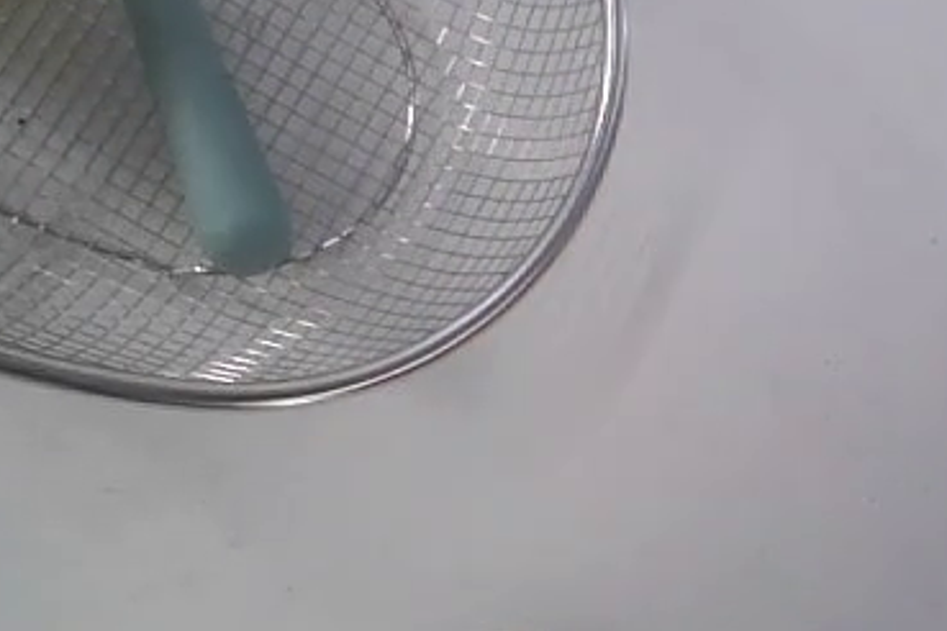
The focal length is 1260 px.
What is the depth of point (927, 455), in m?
0.394
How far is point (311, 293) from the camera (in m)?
0.356
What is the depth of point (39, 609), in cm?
33.5
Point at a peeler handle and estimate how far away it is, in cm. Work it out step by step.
Pixel: (234, 201)
Edges: (160, 107), (229, 79)
Apparent size = √((229 - 160)² + (107 - 79)²) = 74 px
Physical size ≈ 2.0 cm
Depth = focal length × physical size / apparent size = 1260 × 2.0 / 74 = 34.1 cm
